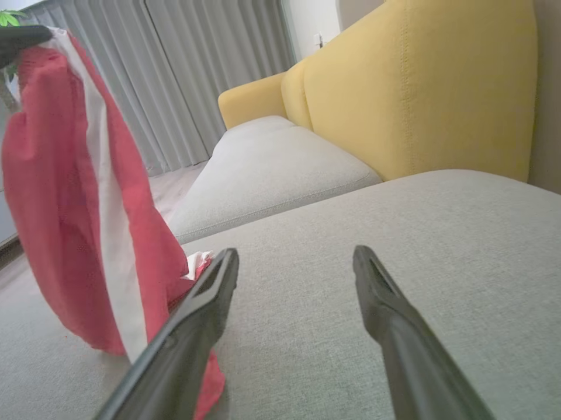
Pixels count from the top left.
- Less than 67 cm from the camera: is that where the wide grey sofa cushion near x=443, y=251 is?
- yes
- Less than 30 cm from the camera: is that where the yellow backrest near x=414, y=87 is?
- no
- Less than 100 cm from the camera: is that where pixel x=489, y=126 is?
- yes
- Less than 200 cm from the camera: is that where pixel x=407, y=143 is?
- yes
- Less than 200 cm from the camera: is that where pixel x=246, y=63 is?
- no
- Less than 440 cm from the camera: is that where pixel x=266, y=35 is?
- yes
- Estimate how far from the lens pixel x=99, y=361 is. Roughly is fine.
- 27 cm
